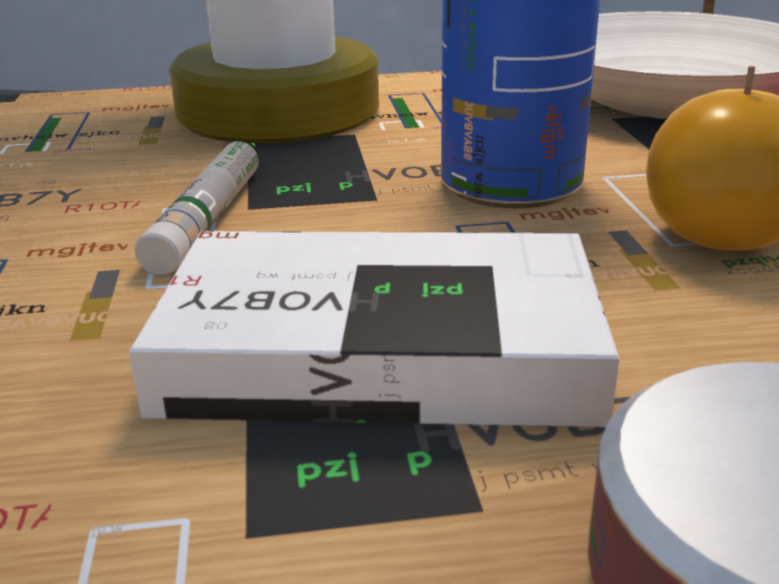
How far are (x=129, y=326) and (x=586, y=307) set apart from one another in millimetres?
154

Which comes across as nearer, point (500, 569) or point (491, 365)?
point (500, 569)

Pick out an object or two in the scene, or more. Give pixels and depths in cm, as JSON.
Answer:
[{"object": "marker", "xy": [196, 209], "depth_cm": 35.0}]

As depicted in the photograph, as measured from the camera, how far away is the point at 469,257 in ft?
0.94

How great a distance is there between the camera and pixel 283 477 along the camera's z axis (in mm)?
229

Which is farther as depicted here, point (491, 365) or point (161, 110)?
point (161, 110)

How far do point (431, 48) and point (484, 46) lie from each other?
3.12 m

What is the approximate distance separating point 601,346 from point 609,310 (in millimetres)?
69

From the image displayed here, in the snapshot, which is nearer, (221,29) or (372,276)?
(372,276)

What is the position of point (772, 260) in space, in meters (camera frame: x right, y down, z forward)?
(0.148, -0.012, 0.335)

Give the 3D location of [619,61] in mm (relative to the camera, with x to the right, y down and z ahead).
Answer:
(150, -150, 567)

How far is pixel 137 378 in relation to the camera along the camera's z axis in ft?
0.80

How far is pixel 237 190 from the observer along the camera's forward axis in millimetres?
391

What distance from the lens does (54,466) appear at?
0.23 m

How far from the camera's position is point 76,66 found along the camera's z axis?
11.927 ft

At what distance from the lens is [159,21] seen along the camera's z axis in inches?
137.16

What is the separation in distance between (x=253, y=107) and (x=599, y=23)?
0.830 feet

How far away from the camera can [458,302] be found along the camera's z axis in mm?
261
